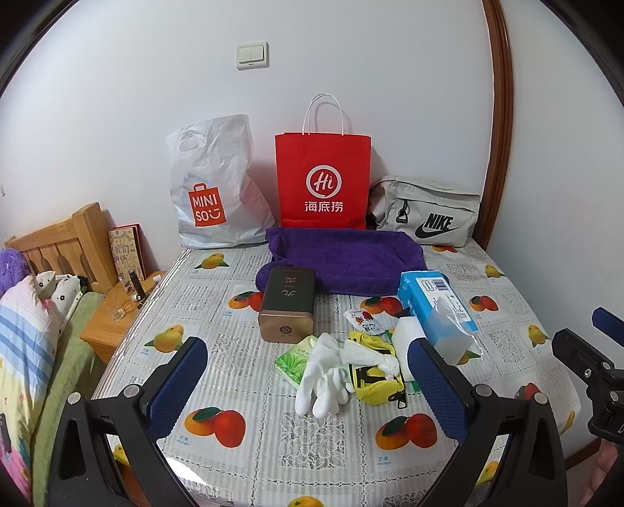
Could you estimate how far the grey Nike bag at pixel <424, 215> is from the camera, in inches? roughly 22.6 in
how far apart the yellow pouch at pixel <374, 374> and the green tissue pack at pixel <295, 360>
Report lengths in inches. roughly 4.3 in
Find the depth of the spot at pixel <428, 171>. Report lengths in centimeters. roughly 64.7 cm
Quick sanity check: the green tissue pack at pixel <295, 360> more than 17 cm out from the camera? yes
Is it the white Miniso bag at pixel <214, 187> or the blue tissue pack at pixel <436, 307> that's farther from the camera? the white Miniso bag
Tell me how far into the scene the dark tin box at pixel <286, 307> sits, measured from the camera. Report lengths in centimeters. roughly 34.2 cm
